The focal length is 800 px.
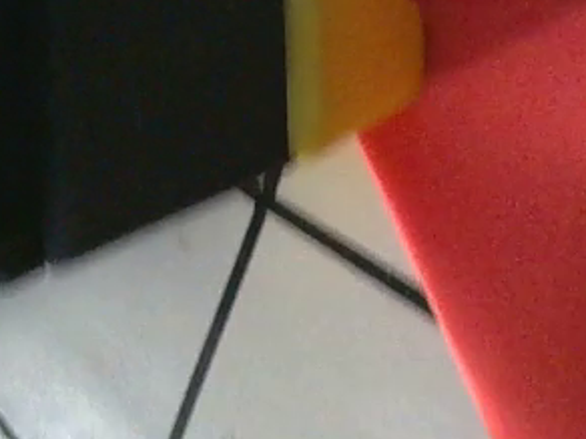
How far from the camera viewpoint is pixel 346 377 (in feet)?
0.48

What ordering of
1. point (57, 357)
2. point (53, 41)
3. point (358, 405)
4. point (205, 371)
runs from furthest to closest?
point (57, 357), point (205, 371), point (358, 405), point (53, 41)

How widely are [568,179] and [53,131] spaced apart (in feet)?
0.25

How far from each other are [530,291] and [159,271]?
0.09 metres

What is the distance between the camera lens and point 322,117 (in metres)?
0.11

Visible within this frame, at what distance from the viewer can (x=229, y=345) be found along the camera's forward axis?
167mm

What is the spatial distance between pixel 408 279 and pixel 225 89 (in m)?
0.05

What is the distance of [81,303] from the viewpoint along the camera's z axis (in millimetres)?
203

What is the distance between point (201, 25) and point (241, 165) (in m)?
0.02

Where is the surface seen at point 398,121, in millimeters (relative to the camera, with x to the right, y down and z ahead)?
(19, -17, 141)

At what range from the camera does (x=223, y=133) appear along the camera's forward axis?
0.11 metres

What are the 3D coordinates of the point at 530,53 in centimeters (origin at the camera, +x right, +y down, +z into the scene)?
(3.8, -2.6, 12.5)

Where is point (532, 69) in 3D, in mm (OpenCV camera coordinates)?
(38, -24, 125)

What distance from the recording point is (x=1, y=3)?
0.339ft

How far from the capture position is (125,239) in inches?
4.16

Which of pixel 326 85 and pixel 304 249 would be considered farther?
pixel 304 249

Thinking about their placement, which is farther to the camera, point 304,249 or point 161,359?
point 161,359

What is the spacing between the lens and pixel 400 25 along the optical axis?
13.0 cm

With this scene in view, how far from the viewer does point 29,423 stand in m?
0.22

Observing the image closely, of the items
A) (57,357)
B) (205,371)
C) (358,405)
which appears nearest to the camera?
(358,405)

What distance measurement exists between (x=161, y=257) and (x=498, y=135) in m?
0.09

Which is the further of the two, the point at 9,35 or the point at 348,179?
the point at 348,179

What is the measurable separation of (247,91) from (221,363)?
0.258 ft
